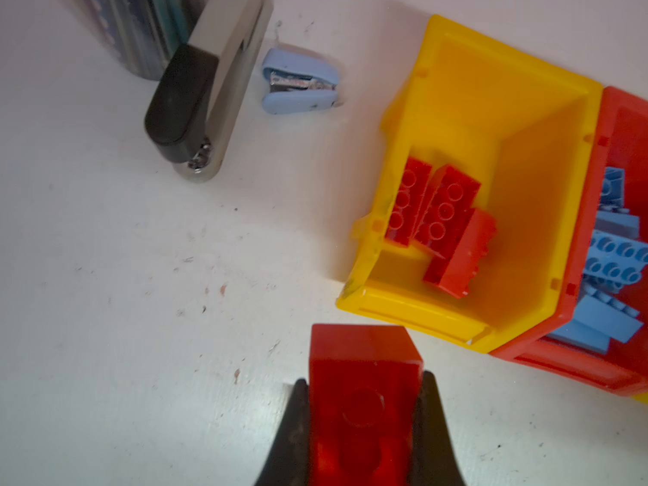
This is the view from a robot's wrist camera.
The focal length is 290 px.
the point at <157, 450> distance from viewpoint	22.7cm
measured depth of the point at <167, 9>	18.0cm
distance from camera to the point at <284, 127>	23.6cm
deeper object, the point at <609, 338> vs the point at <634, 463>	The point at <634, 463>
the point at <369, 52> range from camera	24.3cm
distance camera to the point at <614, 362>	22.7cm
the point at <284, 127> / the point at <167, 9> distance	10.0cm
